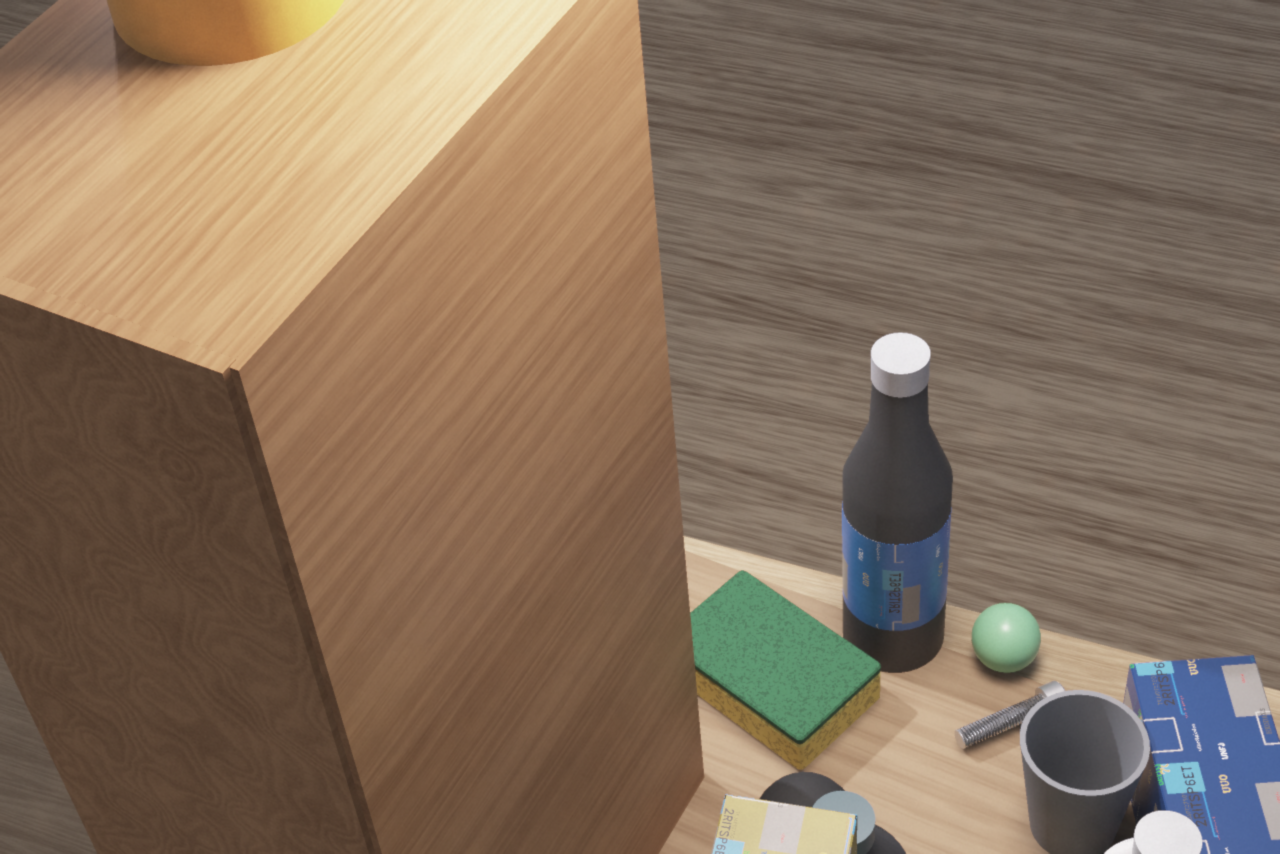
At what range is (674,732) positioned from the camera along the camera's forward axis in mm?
1094

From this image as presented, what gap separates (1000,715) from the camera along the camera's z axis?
3.814ft

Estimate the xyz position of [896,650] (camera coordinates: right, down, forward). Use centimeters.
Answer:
(14.8, 12.9, 119.0)

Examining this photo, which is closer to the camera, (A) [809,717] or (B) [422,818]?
(B) [422,818]

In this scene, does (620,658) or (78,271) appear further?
(620,658)

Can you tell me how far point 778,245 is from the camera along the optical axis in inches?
111.69

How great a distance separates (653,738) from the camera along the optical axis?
106.7 centimetres

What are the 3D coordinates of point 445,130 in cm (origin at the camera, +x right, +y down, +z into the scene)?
(-6.6, -10.0, 69.9)

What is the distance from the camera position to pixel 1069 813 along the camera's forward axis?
1.068 meters

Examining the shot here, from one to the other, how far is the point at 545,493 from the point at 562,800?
19.4cm

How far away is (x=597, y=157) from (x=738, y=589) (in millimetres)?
468

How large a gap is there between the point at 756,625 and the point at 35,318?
0.619 meters

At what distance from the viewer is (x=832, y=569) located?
7.977 feet

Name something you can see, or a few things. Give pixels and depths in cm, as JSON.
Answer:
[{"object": "bolt", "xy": [1003, 717], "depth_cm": 116.2}, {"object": "sponge", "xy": [779, 669], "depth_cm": 117.5}]

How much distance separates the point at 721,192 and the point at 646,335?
2.050 meters

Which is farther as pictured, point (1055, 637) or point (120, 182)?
point (1055, 637)

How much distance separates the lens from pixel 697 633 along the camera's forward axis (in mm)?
1197

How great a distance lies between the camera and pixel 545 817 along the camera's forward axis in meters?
0.964
